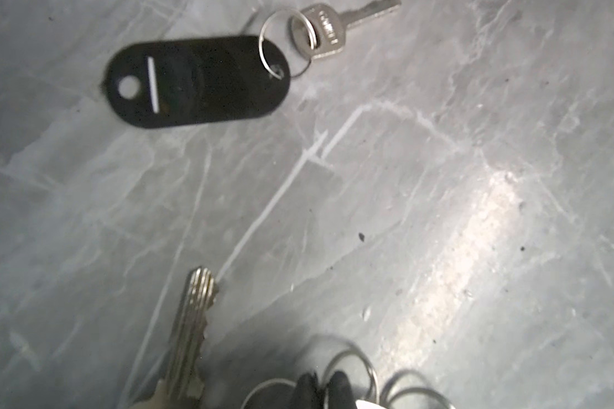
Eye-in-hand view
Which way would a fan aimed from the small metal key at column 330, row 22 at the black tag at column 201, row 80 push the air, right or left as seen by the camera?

Left.

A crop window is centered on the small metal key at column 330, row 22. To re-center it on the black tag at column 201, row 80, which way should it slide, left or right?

Left.

